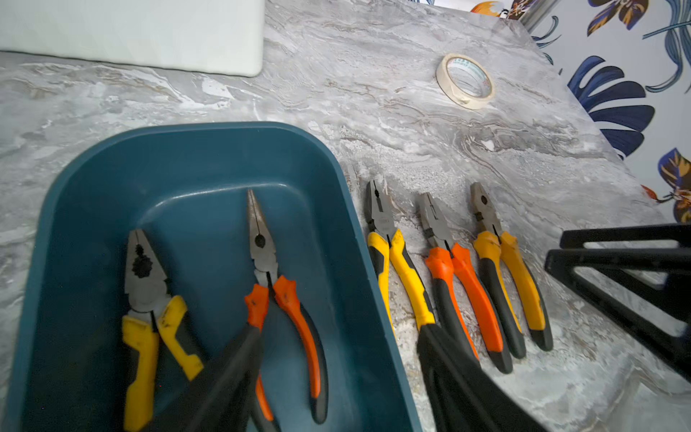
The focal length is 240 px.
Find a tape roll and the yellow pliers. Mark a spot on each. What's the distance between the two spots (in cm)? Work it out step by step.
Tape roll: at (464, 80), depth ≈ 38.5 cm
Yellow pliers: at (157, 317), depth ≈ 15.3 cm
Gap in the image plane ≈ 40.2 cm
Depth gap = 38.5 - 15.3 = 23.2 cm
Straight-line distance = sqrt(gap in the image plane^2 + depth gap^2) = sqrt(40.2^2 + 23.2^2) = 46.4 cm
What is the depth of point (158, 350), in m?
0.157
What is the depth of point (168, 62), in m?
0.235
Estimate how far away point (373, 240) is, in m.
0.220
